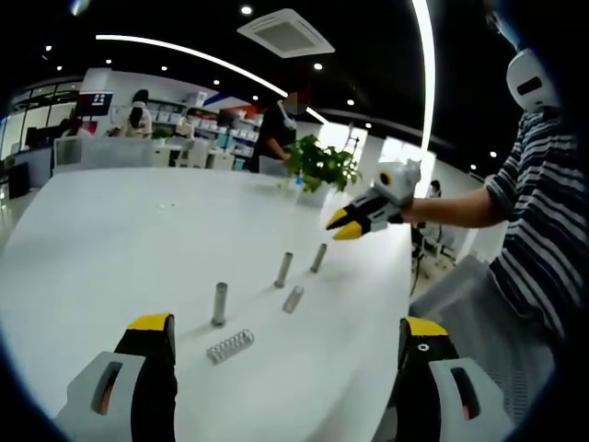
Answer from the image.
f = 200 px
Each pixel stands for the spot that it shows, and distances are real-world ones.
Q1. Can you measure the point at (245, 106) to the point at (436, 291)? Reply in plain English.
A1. From the point at (245, 106) to the point at (436, 291) it is 5679 mm.

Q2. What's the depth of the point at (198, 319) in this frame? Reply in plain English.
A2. The point at (198, 319) is at a depth of 189 mm.

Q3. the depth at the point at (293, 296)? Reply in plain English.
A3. The distance from the camera to the point at (293, 296) is 280 mm.

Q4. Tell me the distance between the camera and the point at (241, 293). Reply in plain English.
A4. The point at (241, 293) sits 255 mm from the camera.

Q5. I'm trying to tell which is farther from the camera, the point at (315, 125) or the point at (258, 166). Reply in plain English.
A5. Checking the point at (315, 125) against the point at (258, 166), the farther from the camera turns out to be the point at (315, 125).

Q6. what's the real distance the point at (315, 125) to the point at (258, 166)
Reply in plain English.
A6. Taking depth into account, the point at (315, 125) and the point at (258, 166) are 4479 mm apart.

